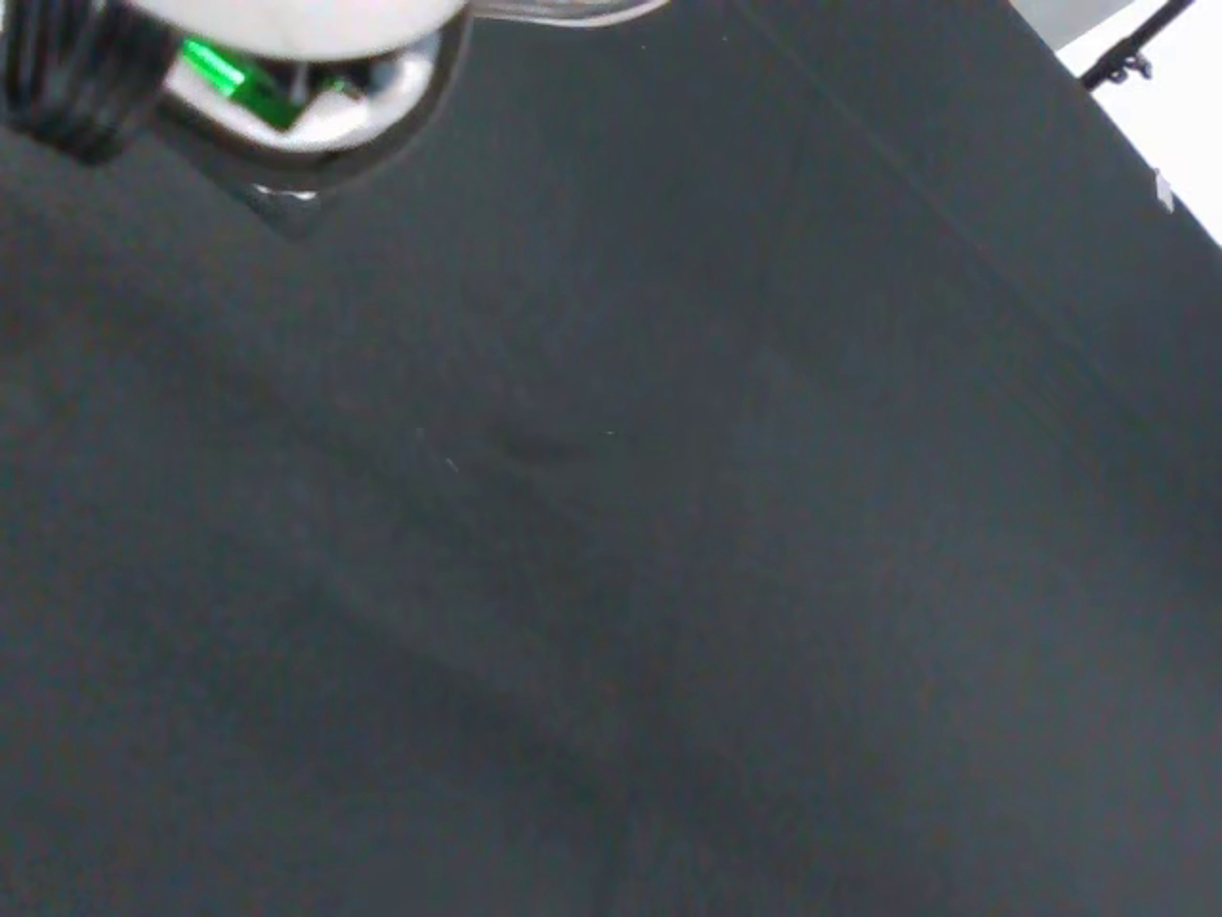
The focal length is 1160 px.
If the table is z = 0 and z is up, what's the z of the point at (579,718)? 0 mm
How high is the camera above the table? 278 mm
